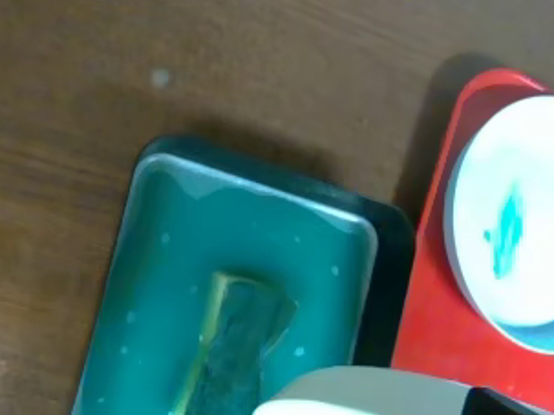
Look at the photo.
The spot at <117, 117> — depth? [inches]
14.0 in
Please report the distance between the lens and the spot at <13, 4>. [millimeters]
332 mm
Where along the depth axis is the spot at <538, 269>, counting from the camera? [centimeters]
49.1 cm
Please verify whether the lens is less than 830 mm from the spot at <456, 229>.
yes
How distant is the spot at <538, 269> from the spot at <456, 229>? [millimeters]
93 mm
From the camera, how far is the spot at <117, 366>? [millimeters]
336 mm
